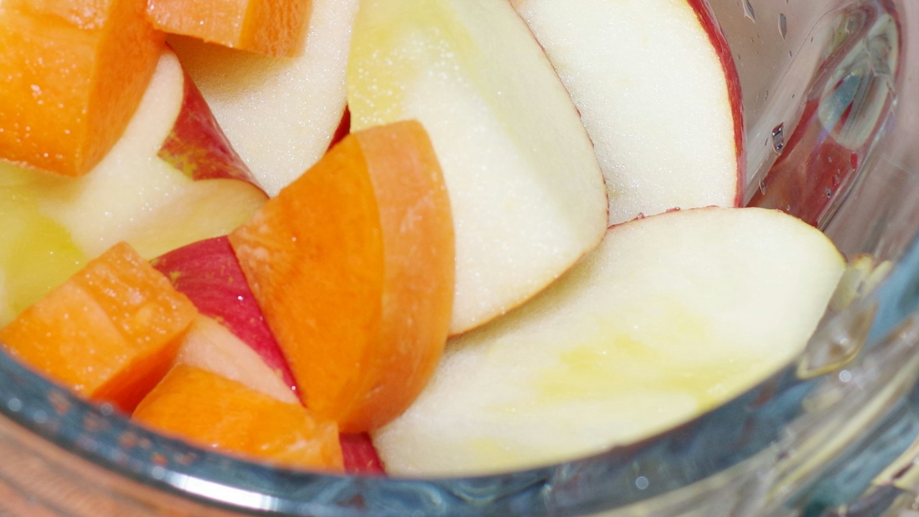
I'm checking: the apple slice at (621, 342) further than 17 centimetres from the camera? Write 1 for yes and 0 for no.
1
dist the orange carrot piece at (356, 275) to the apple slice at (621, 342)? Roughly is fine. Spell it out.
three centimetres
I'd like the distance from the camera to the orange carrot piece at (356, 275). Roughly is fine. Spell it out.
twenty-seven centimetres
